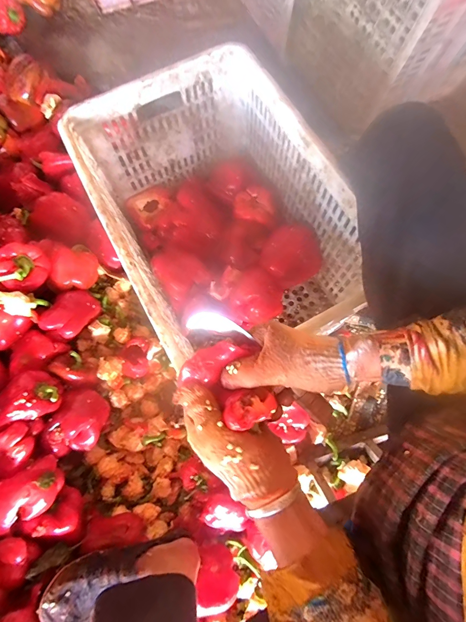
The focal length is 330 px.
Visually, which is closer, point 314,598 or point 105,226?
point 314,598

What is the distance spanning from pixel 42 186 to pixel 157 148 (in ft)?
0.954

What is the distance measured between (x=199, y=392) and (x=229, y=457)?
0.210 ft

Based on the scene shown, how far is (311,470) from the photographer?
2.106 ft

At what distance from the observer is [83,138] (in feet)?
1.941

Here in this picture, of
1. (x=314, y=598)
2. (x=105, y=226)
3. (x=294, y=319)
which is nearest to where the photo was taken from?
(x=314, y=598)

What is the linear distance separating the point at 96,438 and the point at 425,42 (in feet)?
3.203

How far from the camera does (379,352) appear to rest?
0.300 meters

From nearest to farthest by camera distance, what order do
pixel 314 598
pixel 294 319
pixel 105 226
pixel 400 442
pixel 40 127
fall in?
pixel 314 598, pixel 400 442, pixel 105 226, pixel 294 319, pixel 40 127

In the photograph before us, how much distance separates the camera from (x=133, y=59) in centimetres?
88.5

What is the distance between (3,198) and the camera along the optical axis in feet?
2.571

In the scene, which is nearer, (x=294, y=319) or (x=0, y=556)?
(x=0, y=556)

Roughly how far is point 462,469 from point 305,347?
0.505ft

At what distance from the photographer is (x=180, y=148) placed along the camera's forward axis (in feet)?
2.381

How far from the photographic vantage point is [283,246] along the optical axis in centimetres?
63.0

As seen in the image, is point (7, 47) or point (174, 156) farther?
point (7, 47)

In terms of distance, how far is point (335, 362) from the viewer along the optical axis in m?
0.299

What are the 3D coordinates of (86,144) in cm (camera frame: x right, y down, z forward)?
(-27.2, -30.9, 60.5)

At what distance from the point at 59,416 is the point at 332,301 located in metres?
0.592

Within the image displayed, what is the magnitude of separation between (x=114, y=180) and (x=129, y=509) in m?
0.672

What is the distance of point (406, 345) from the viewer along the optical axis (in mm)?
299

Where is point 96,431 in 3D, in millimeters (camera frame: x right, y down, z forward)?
(-249, 220, 593)

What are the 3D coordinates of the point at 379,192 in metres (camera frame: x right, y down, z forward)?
(0.167, -0.135, 0.371)
